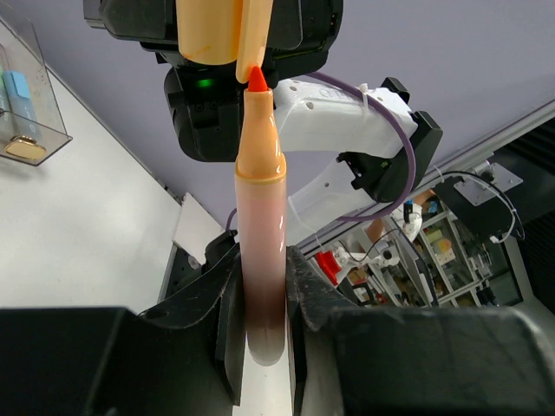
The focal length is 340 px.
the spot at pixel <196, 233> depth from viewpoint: 71.4 centimeters
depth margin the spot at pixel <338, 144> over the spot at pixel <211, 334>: 26.1 centimeters
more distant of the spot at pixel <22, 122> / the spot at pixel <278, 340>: the spot at pixel <22, 122>
